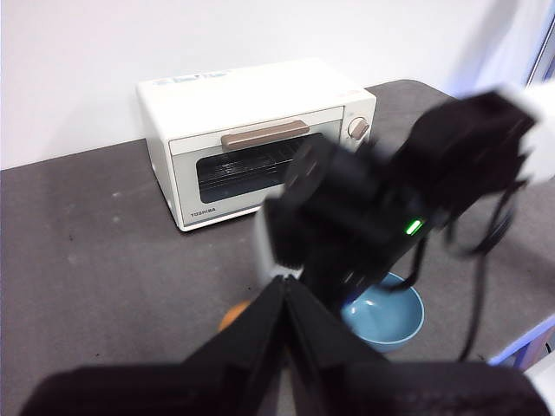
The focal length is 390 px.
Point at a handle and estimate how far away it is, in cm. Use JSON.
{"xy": [234, 142], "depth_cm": 55.9}
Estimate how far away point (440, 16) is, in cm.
119.2
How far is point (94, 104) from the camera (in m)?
0.829
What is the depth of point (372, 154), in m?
0.278
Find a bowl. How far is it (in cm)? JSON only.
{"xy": [386, 318], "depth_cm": 54.2}
